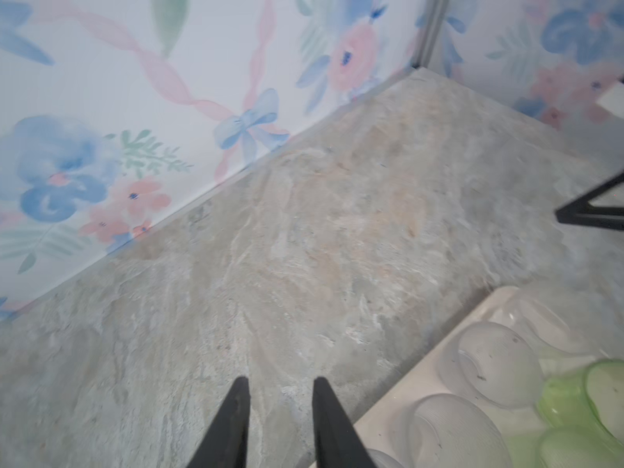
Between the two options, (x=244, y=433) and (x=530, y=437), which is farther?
(x=530, y=437)

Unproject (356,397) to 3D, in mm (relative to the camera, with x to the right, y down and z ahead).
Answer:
(53, 188, 328)

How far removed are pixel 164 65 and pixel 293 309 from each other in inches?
14.55

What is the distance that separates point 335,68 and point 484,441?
1.977 feet

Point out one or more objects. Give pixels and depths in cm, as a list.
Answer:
- back wall [76, 162]: 33.7 cm

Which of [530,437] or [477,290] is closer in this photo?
[530,437]

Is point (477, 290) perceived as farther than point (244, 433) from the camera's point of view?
Yes

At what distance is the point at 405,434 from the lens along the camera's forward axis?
0.755 ft

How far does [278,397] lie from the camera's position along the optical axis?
32.5 cm

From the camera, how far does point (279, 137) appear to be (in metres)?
0.577

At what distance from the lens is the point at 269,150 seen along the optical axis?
57.5cm

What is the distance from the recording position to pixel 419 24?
2.199 ft

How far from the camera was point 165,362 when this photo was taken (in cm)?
34.3

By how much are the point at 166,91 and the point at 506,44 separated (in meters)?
0.683

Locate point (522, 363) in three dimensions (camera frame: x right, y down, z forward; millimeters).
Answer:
(200, 116, 274)

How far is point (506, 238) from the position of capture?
44.5cm

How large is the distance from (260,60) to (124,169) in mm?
281

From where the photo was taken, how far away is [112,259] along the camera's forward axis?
0.424 meters
